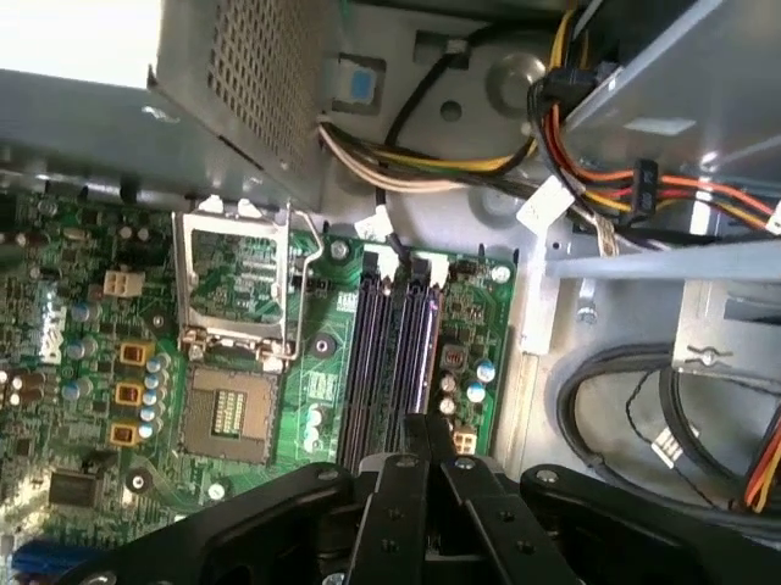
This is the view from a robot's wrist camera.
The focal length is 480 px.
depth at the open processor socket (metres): 0.22
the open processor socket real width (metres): 0.04
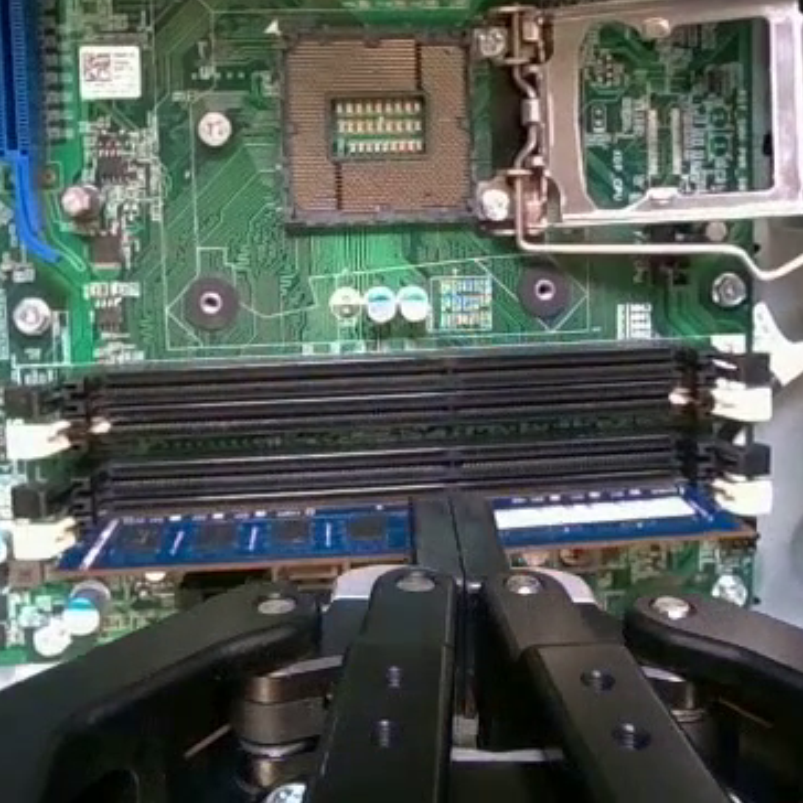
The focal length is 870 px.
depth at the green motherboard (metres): 0.19
